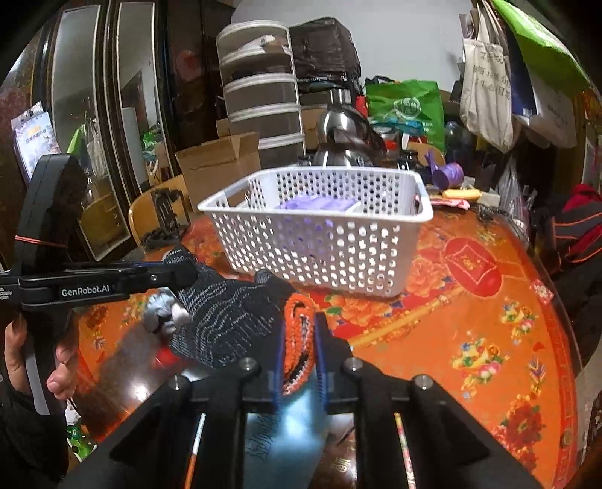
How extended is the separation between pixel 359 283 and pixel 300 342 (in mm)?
196

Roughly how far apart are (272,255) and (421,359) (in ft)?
0.734

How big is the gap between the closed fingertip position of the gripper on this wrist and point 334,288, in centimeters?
18.1

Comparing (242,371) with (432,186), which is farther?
(432,186)

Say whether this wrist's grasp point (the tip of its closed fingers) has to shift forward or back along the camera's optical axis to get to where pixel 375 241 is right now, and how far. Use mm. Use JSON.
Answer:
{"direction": "forward", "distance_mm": 102}

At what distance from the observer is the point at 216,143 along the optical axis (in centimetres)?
50.4

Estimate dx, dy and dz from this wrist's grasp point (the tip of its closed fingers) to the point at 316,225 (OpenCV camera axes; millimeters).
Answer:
(18, -72, 114)

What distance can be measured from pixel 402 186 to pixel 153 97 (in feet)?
8.635

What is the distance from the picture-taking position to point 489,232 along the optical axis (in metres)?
0.385

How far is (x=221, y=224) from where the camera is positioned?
304 millimetres

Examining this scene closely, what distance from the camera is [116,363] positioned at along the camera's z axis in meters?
0.231

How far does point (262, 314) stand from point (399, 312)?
210 mm

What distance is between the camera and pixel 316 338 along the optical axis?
92 millimetres

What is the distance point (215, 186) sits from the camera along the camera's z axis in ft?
1.924

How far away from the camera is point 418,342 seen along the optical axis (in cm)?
22.6

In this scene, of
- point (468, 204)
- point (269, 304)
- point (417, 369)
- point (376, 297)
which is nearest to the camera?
point (269, 304)

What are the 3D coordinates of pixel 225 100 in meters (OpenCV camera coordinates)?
(-0.235, -0.511, 0.590)

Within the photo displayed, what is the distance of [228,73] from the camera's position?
0.552 meters

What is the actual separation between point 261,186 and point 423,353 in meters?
0.402

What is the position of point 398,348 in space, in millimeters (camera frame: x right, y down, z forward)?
(111, 100, 226)

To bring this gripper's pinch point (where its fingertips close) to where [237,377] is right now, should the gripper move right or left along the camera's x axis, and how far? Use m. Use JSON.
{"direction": "left", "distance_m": 0.022}

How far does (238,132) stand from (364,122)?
1.317 ft

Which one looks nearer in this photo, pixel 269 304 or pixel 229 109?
pixel 269 304

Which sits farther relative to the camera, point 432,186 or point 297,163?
point 297,163

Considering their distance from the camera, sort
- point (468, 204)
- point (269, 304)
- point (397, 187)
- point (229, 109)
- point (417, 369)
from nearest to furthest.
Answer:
point (269, 304) < point (417, 369) < point (397, 187) < point (468, 204) < point (229, 109)

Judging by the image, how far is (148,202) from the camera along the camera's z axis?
0.615m

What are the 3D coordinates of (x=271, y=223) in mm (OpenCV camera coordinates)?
(-32, -40, 265)
